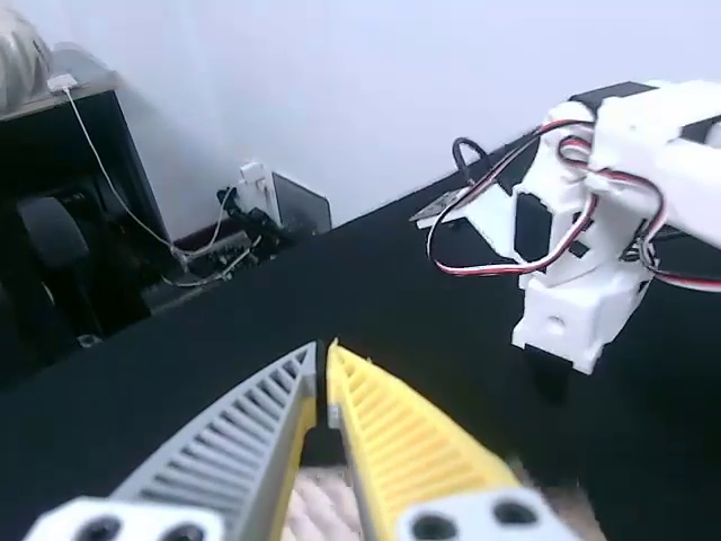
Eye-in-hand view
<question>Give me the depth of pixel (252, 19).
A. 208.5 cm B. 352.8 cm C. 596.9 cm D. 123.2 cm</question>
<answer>D</answer>
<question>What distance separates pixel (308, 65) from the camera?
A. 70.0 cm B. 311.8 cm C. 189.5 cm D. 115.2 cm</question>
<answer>D</answer>
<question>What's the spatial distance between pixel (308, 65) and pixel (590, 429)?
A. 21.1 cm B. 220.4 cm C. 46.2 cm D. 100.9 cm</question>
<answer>D</answer>
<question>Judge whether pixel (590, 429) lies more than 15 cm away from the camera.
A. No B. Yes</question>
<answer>B</answer>
